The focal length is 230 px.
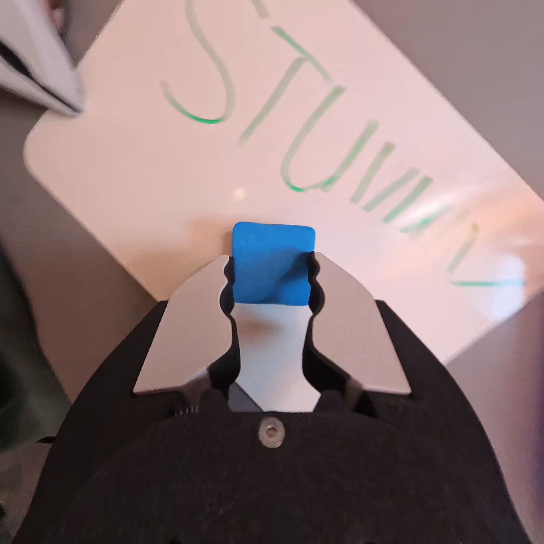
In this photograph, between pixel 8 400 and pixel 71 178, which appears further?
pixel 8 400

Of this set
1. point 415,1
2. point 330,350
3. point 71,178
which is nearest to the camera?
point 330,350

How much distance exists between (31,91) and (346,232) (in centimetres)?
21.6

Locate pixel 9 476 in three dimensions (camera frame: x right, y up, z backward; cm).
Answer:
(-114.8, -89.5, -99.8)

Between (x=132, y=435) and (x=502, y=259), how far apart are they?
0.208 meters

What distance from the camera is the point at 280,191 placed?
0.512 ft

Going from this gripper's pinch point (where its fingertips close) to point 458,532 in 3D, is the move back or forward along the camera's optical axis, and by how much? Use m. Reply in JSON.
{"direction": "back", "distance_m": 0.107}

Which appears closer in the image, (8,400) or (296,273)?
(296,273)

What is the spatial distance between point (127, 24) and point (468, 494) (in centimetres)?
27.1

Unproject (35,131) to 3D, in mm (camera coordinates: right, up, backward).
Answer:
(-174, 104, -169)

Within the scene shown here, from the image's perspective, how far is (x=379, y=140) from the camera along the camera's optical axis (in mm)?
146

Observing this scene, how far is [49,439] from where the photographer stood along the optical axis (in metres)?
0.286

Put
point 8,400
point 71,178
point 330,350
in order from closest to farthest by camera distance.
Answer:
point 330,350 < point 71,178 < point 8,400

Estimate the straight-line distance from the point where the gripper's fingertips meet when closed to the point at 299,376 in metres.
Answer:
0.092

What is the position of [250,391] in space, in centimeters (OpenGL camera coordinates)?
(-1.6, -9.2, -17.6)

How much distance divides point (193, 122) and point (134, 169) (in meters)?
0.054

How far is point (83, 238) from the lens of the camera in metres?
0.175

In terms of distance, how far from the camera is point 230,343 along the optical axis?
7.4cm

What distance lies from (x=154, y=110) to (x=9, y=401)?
293 mm

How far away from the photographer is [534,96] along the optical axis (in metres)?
0.135

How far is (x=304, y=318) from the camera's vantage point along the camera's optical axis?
0.540 ft

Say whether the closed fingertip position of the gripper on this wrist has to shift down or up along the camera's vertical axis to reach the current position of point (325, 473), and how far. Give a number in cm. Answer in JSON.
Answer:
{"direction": "down", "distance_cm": 4.7}

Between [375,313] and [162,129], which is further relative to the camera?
[162,129]

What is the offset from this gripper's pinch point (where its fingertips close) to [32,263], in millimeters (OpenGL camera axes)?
(-191, -2, -38)

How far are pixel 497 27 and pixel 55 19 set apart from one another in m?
0.274

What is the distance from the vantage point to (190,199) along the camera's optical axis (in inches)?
6.41

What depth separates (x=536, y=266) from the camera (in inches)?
5.70
